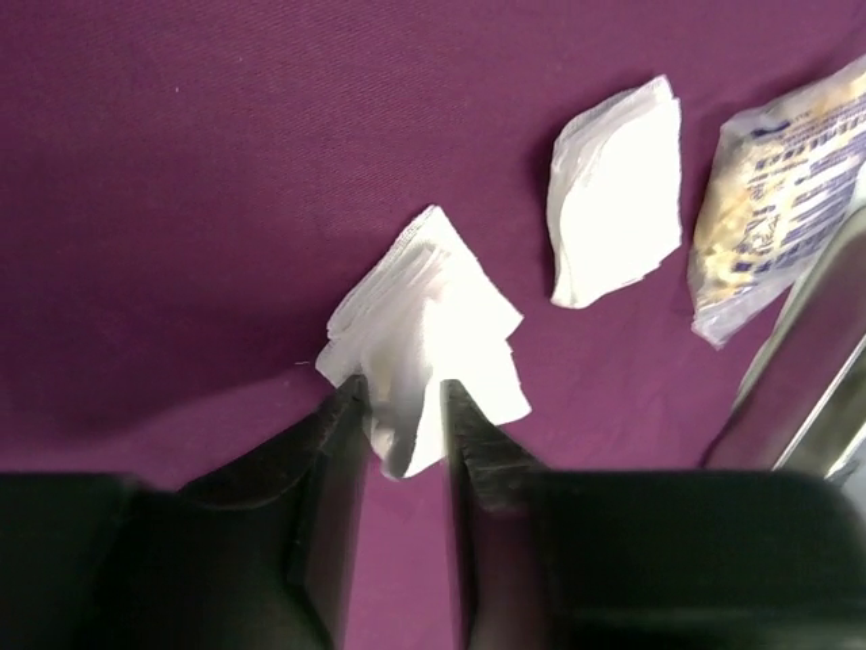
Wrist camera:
How much more forward travel do the fingers need to be level with the gauze @ [433, 306] in centimetres? Number only.
1.5
teleop check: sideways distance from claw to the gauze @ [433, 306] in centimetres? Number only. Use signs: + is right.
0.8
